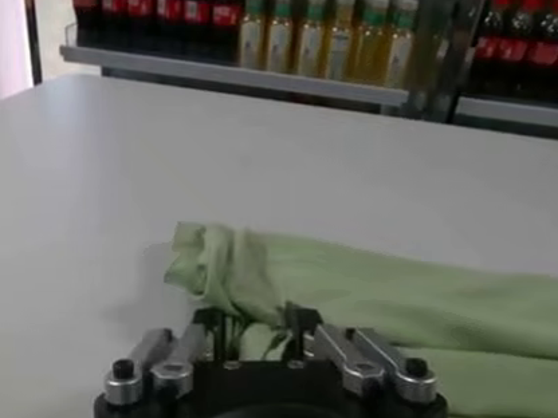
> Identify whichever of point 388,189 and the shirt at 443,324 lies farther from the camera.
Point 388,189
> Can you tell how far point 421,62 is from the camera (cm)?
107.2 cm
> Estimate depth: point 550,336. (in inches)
9.7 in
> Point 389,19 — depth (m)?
1.090 m
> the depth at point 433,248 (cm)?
34.6 cm
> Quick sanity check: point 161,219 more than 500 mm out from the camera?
No
